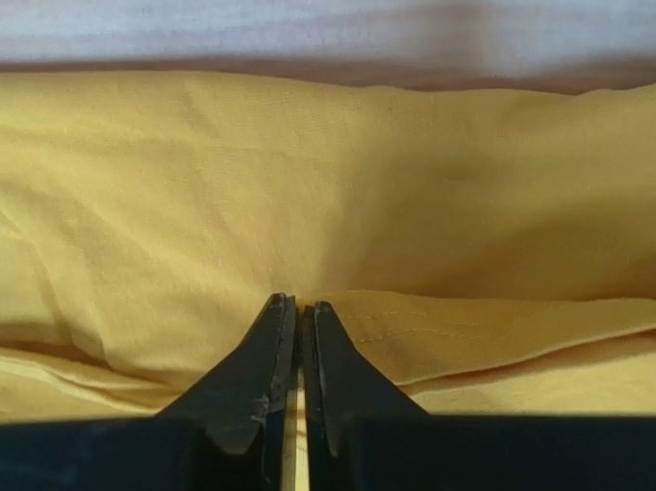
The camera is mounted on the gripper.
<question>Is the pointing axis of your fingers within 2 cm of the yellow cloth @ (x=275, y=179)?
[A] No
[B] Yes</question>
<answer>[B]</answer>
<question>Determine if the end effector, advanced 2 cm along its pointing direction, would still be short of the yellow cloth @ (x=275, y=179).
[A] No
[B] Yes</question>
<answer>[B]</answer>
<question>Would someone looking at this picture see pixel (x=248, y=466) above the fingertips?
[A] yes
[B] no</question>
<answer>[B]</answer>
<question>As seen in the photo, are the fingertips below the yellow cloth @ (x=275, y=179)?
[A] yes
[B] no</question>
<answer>[A]</answer>
